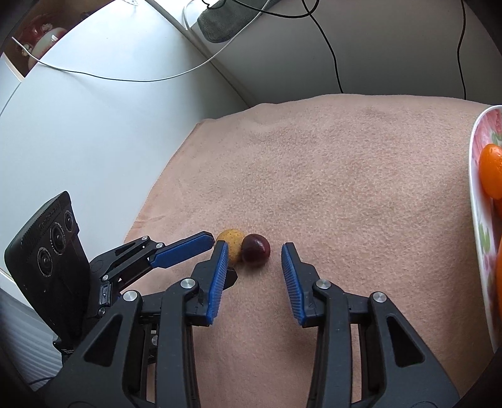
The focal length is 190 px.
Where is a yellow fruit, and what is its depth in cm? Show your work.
Pixel: (234, 237)
Opposite edges: (226, 229), (240, 257)
Apparent size = sqrt((240 - 226)^2 + (257 - 229)^2) = 31 px
Actual size ≈ 2.5 cm
Depth = focal length * actual size / apparent size = 190 * 2.5 / 31 = 15.3 cm
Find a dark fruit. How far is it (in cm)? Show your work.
Pixel: (255, 249)
Opposite edges: (241, 250), (270, 250)
Apparent size = 270 - 241 = 29 px
Actual size ≈ 2.1 cm
Depth = focal length * actual size / apparent size = 190 * 2.1 / 29 = 13.8 cm
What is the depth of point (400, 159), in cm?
11.0
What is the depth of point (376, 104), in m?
0.14
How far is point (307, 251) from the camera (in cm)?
12.5
